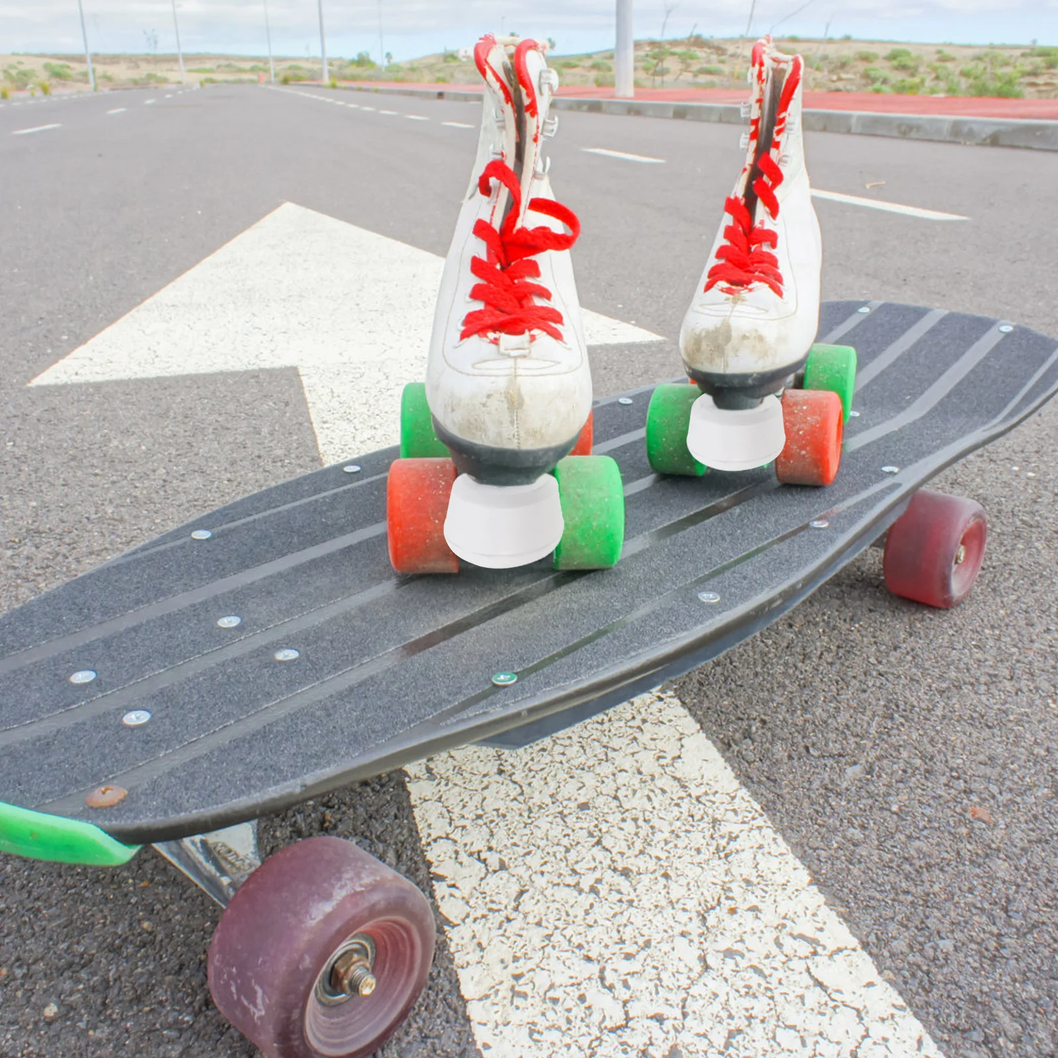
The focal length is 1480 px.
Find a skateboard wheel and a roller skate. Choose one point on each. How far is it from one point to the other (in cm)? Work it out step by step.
Skateboard wheel: at (935, 549), depth ≈ 85.1 cm
Roller skate: at (505, 365), depth ≈ 66.5 cm
Offset across the image ≈ 25.9 cm
Depth offset = 85.1 - 66.5 = 18.6 cm
Distance = √(offset across the image² + depth offset²) = √(25.9² + 18.6²) = 31.9 cm
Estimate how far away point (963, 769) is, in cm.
74.5
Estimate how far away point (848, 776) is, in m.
0.744
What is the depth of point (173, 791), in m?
0.608
